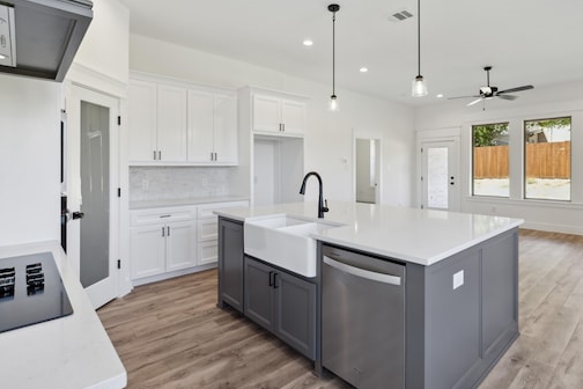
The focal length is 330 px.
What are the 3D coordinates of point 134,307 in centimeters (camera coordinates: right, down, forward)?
(-146, 106, 332)

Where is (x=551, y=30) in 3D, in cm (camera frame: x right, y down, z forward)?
(312, -196, 357)

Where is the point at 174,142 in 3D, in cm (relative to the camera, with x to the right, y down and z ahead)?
(-143, -65, 420)

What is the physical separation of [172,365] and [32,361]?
1765 millimetres

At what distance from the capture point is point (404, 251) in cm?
156

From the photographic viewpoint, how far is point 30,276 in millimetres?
1376

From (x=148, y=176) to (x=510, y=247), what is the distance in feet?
13.4

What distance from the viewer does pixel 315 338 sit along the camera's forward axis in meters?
2.12

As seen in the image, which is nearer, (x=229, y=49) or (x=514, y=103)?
(x=229, y=49)

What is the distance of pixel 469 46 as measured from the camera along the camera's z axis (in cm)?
416

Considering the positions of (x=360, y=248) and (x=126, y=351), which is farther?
(x=126, y=351)

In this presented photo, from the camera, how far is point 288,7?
3.31 metres

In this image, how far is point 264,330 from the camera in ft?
9.04

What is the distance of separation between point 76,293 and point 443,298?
1544 mm

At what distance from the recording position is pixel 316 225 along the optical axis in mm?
2598

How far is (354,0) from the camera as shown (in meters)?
3.11

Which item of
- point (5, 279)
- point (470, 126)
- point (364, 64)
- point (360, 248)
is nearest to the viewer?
point (5, 279)

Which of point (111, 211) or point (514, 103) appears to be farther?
point (514, 103)

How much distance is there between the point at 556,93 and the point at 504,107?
95 centimetres

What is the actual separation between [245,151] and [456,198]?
18.5 ft

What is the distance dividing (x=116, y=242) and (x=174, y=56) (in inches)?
100

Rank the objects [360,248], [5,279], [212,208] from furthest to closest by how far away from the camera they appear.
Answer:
[212,208], [360,248], [5,279]

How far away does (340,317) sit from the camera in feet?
6.34
